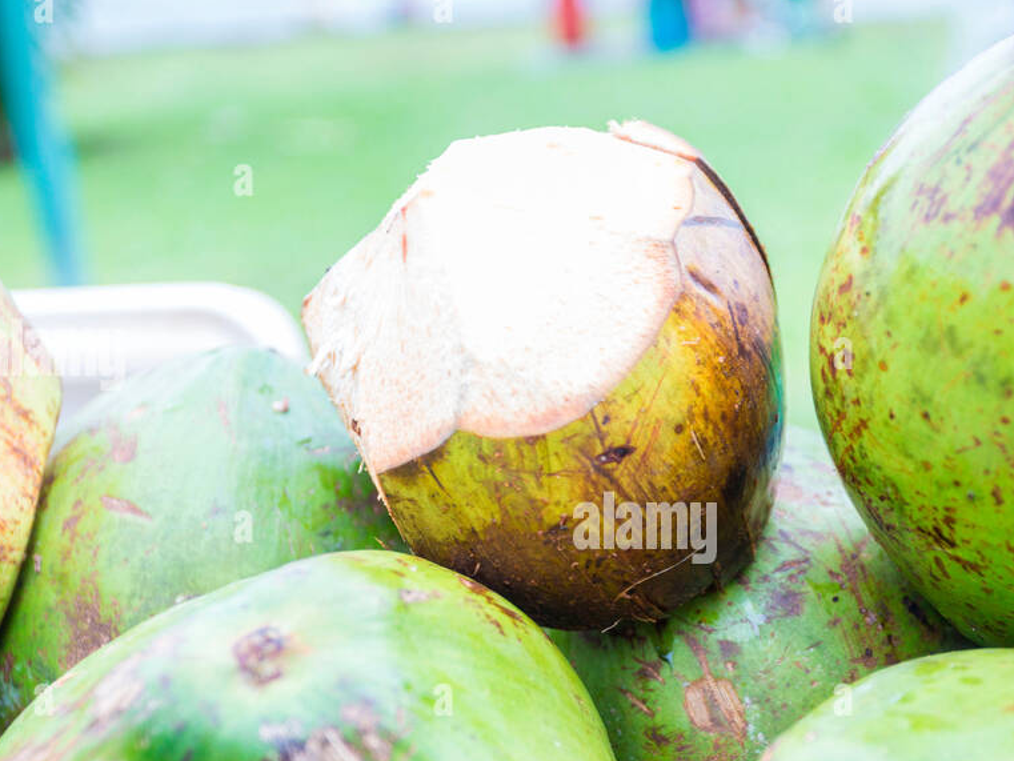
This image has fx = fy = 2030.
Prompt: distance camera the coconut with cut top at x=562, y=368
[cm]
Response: 62.3 centimetres

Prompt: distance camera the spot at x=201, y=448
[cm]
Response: 72.7 centimetres

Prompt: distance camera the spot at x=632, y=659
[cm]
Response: 70.0 centimetres

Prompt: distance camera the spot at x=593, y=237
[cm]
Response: 64.4 centimetres

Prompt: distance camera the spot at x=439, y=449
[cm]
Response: 62.9 centimetres

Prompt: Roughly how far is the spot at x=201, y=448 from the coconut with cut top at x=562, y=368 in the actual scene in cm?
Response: 17.0 centimetres

